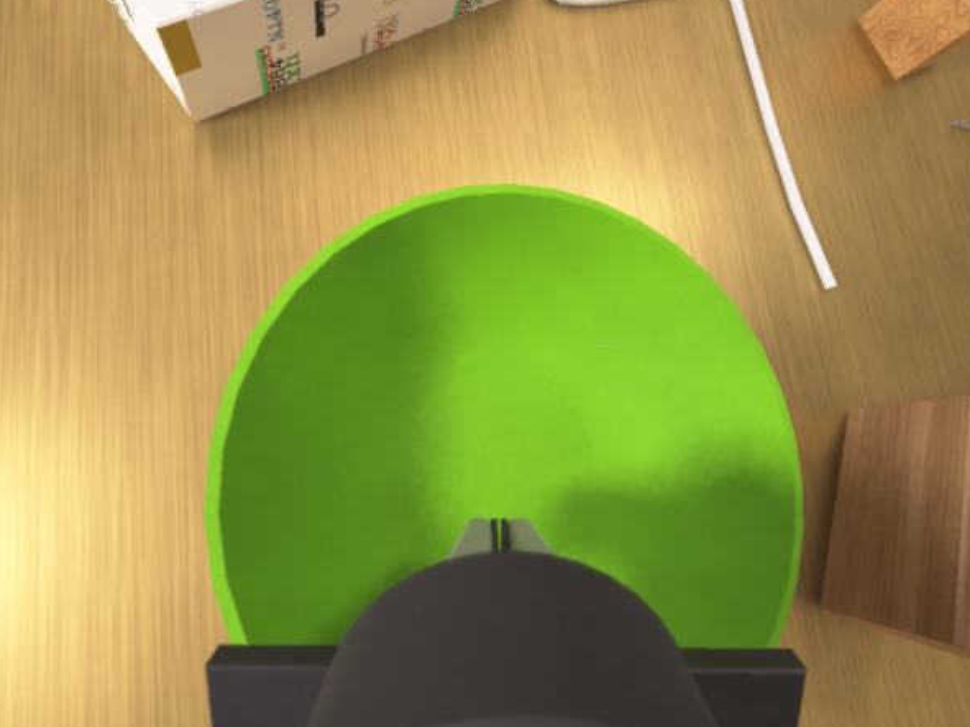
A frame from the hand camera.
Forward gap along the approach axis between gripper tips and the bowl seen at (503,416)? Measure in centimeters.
~4.4 cm
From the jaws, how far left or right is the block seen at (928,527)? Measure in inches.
Right: 6.1 in
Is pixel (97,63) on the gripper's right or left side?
Left
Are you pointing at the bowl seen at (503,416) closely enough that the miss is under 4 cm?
Yep
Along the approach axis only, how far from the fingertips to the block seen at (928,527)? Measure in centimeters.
~3.2 cm
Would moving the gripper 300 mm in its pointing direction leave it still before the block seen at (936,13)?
Nope
